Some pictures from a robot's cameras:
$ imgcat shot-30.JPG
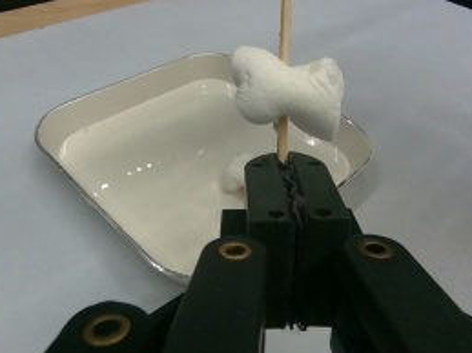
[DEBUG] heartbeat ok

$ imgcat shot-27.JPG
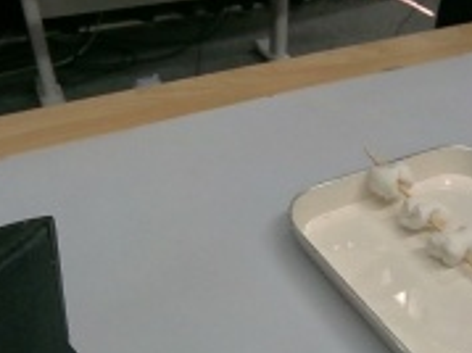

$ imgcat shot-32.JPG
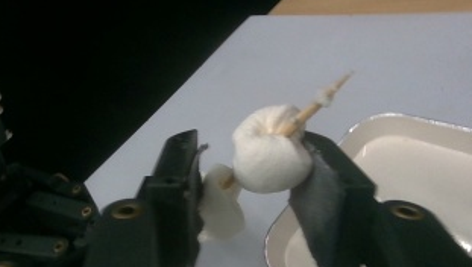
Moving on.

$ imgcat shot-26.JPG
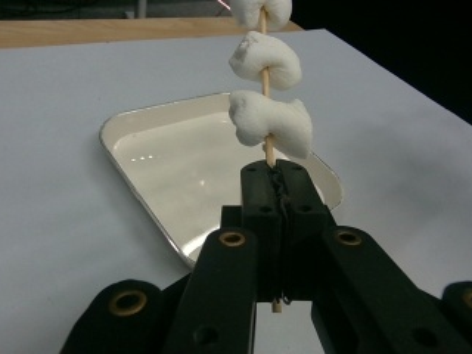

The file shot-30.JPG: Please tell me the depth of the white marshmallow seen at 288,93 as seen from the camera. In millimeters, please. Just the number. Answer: 112
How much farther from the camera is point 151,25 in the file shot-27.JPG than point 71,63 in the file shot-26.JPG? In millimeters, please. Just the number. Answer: 1910
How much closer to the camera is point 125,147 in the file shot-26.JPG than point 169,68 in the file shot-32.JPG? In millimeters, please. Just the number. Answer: 831
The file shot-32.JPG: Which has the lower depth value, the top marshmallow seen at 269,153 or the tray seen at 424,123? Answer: top marshmallow
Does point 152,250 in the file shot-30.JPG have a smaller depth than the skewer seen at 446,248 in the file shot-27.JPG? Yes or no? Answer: yes
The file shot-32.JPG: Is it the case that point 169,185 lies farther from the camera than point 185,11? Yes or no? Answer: no
